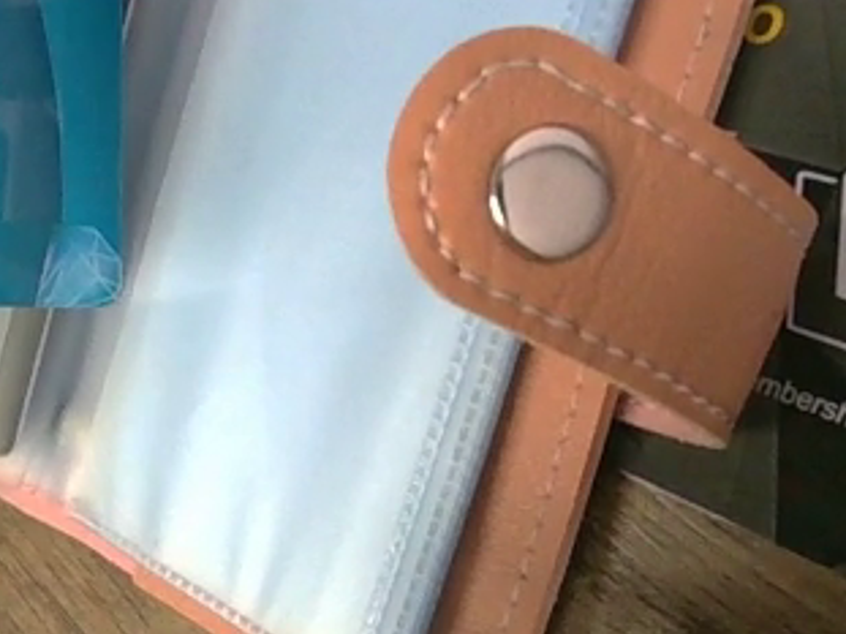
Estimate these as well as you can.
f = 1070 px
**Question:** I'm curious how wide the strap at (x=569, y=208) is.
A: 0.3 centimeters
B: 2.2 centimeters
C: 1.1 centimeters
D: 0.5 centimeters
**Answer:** B

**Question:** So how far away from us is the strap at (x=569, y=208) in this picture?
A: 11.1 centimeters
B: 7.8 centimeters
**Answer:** B

